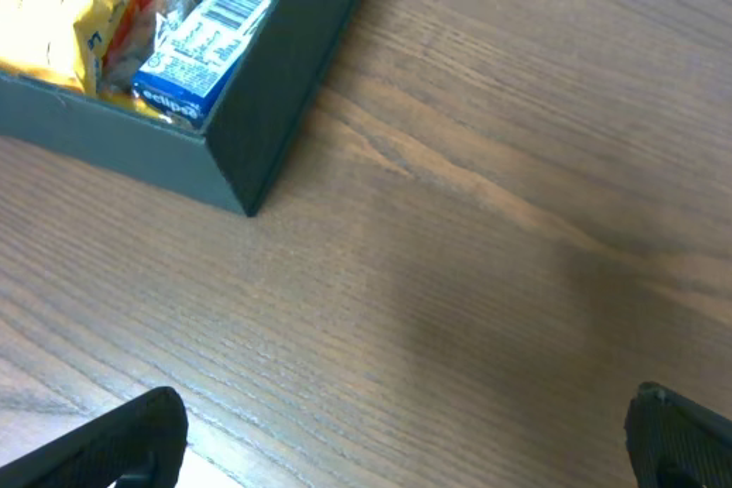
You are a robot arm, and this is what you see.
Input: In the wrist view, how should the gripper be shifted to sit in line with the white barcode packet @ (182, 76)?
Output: 9.5 cm to the left, then 5.8 cm up
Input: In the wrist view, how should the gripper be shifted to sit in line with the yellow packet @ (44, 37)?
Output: 14.9 cm to the left, then 7.4 cm up
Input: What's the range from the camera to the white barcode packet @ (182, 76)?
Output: ~19.5 cm
